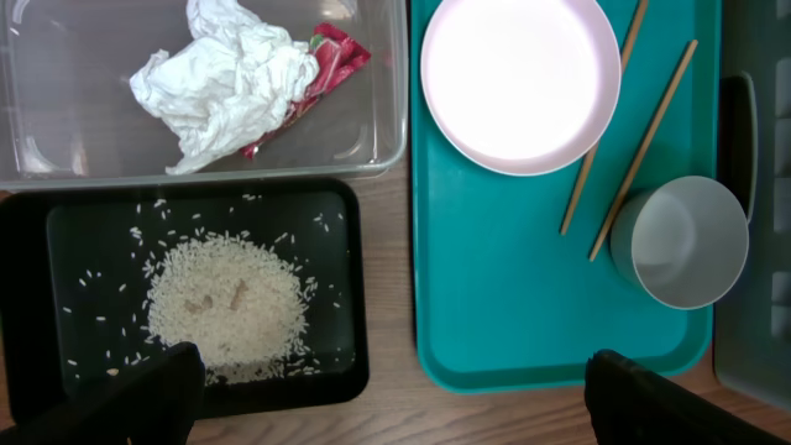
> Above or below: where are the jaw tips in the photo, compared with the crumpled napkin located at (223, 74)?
Below
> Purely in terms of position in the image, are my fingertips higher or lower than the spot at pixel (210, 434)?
Higher
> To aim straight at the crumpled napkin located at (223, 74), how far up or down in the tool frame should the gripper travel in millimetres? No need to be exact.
Up 40 millimeters
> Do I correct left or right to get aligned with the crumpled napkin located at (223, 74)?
Left
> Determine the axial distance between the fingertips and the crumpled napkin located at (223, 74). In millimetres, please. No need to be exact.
Approximately 250 millimeters
